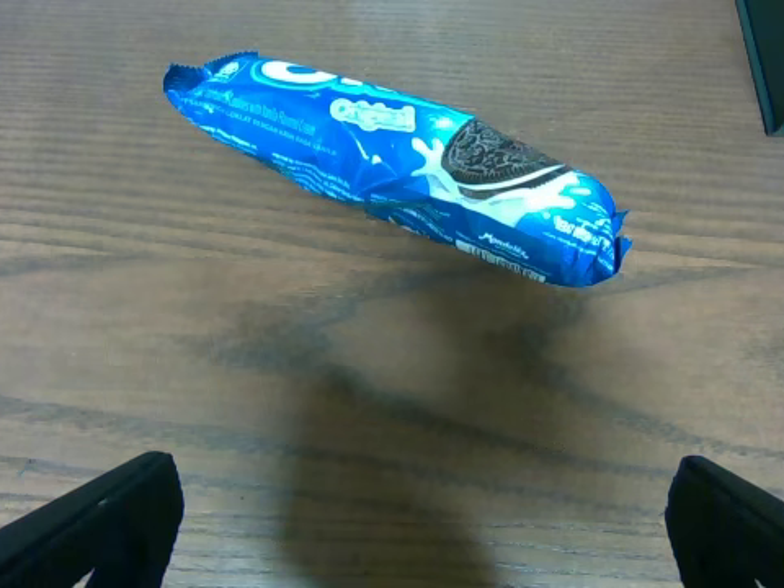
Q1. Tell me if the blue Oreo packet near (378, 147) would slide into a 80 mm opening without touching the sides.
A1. yes

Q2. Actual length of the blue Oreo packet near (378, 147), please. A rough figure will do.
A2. I'd guess 183 mm.

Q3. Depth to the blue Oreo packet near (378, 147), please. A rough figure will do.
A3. Somewhere near 194 mm.

